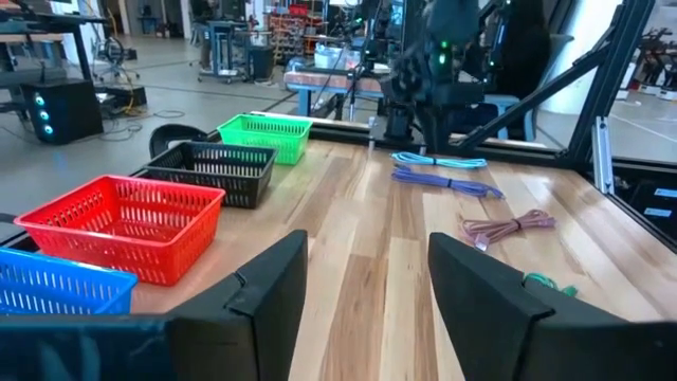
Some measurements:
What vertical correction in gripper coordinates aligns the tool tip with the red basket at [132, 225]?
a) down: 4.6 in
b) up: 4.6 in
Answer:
a)
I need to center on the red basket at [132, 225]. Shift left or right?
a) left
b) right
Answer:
a)
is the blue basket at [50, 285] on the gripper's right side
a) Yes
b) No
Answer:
b)
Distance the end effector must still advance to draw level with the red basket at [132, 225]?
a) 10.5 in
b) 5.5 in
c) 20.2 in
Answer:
a)
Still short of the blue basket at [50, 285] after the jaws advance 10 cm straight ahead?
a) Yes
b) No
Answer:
a)
